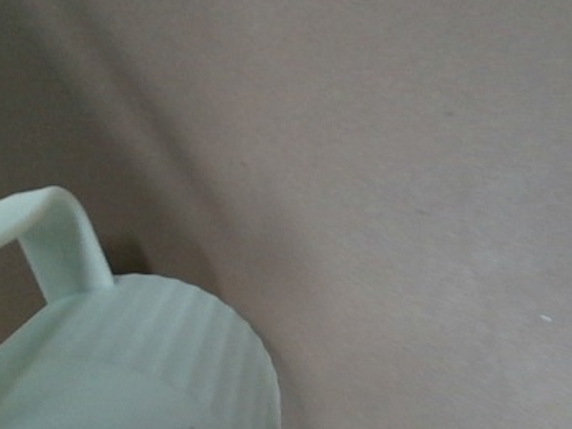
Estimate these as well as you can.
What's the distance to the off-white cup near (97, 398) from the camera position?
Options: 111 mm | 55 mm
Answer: 111 mm
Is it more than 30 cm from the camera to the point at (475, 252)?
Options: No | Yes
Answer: No
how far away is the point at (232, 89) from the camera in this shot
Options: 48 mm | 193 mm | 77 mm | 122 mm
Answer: 193 mm
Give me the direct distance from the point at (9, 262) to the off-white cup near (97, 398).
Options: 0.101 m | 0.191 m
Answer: 0.101 m
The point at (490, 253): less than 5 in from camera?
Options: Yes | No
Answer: No
